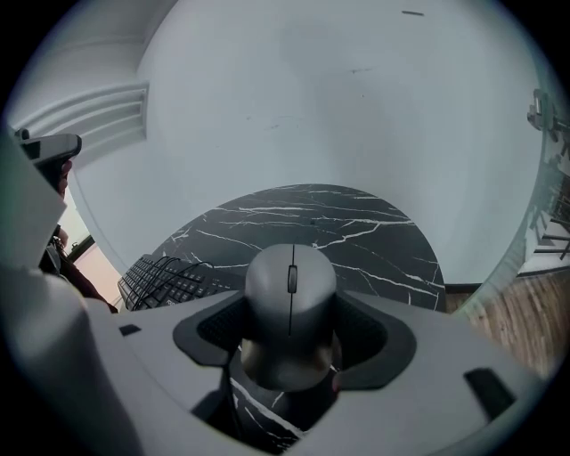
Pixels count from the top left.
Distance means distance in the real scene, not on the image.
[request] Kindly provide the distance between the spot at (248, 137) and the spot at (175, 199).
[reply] It's about 53.5 inches.
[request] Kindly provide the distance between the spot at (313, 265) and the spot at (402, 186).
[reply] It's about 22.8 inches.
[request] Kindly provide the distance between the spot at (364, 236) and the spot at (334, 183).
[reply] It's about 14.7 inches.
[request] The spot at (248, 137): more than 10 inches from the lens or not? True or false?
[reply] True
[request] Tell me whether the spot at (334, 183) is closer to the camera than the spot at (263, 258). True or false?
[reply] False
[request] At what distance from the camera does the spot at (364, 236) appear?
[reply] The depth is 9.5 inches.
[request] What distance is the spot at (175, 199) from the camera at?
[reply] The spot at (175, 199) sits about 51.7 inches away.
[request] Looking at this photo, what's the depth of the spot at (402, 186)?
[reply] Estimated at 16.8 inches.
